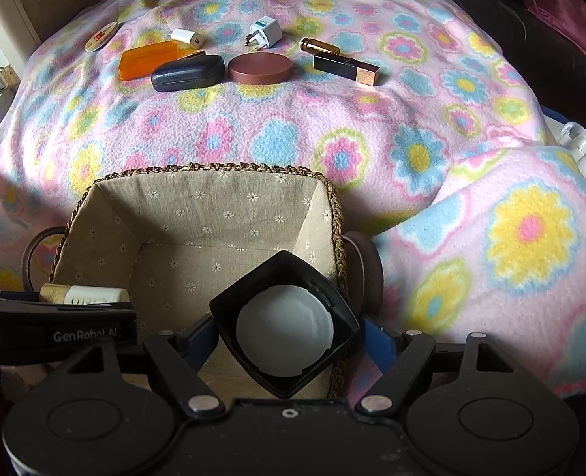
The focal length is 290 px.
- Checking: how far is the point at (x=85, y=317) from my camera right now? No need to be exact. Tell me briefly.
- 9 cm or so.
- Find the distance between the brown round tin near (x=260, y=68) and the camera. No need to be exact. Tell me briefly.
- The brown round tin near (x=260, y=68) sits about 29 cm away.
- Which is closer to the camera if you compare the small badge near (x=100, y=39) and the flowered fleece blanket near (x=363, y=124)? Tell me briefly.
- That's the flowered fleece blanket.
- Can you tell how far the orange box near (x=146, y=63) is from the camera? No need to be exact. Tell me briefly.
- Close to 31 cm.
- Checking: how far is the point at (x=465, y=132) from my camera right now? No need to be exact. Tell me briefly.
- 25 cm or so.
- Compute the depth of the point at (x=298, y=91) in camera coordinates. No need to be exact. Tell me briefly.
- It's roughly 27 cm from the lens.
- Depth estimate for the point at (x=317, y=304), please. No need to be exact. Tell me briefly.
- Its depth is about 14 cm.
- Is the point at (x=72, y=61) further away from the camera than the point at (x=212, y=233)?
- yep
